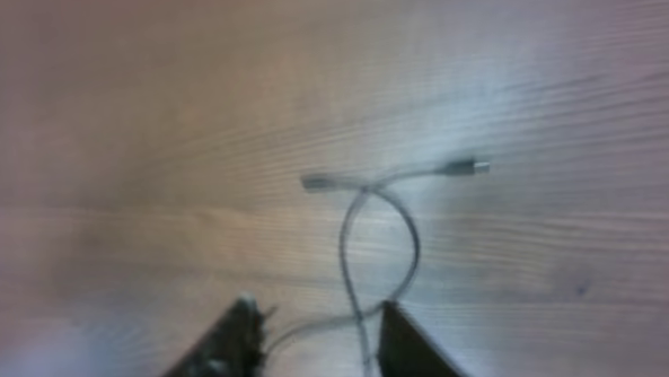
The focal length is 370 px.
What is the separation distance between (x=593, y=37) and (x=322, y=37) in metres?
0.252

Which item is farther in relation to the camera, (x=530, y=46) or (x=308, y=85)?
(x=308, y=85)

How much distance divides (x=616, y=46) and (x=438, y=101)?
15.1 cm

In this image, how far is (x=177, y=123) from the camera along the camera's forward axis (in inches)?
17.92

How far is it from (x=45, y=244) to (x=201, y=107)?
34.1 cm

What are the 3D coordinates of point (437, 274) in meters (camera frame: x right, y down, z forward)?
(0.102, 0.086, 0.368)

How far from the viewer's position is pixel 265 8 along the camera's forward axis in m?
0.412

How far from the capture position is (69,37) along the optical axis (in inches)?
19.91

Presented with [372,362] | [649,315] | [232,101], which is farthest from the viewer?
[232,101]

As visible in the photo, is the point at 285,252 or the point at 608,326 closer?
the point at 608,326

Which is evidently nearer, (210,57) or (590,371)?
(590,371)

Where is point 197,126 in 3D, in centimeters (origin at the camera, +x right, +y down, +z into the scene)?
(-16.9, -7.6, 44.6)

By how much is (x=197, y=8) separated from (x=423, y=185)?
34.4 cm

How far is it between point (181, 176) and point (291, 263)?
0.181m

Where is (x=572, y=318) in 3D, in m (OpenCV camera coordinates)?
(0.214, 0.117, 0.334)

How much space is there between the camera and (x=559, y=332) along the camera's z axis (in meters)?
0.338

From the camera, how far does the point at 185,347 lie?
464mm

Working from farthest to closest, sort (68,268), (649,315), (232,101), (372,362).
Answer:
(68,268)
(232,101)
(372,362)
(649,315)

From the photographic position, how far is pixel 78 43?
50.1 cm

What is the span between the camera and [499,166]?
0.347 meters

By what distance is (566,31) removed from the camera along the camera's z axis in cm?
32.6

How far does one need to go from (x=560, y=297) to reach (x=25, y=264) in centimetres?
71.8

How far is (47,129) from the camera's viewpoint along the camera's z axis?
1.721 feet
